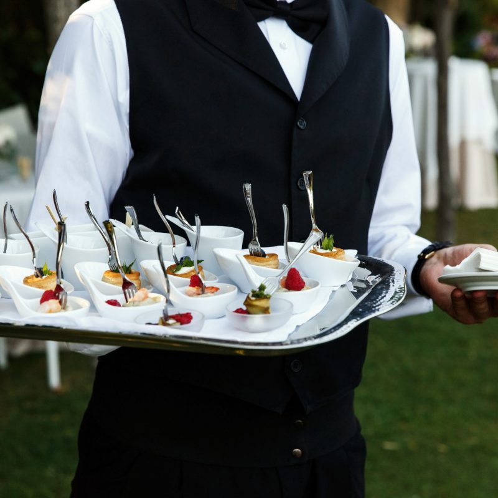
(1) Check whether the distance from the camera to the silver fork at column 58, row 269 exceeds 0.7 m.
(1) Yes (2) No
Solution: 1
(2) Let me know whether the shrimp at column 198, row 290 is farther from the camera than 0.54 m.
(1) Yes (2) No
Solution: 1
(3) how far away is pixel column 232, row 411 from the camera in this shot
(1) 1.50 m (2) 2.10 m
Solution: 1
